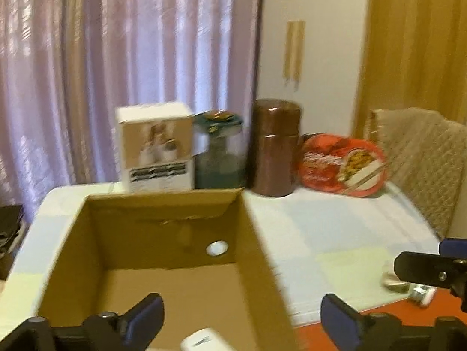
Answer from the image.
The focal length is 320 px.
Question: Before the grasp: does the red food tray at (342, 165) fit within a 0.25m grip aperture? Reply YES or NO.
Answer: YES

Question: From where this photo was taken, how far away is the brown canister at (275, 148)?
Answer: Estimated at 63.7cm.

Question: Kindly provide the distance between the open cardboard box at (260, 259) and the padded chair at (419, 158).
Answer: Looks like 71.0cm.

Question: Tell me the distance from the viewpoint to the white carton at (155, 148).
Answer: It's 54.8cm away.

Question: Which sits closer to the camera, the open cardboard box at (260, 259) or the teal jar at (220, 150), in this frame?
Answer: The closer one is the open cardboard box.

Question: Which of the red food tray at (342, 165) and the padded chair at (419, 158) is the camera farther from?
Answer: Probably the padded chair.

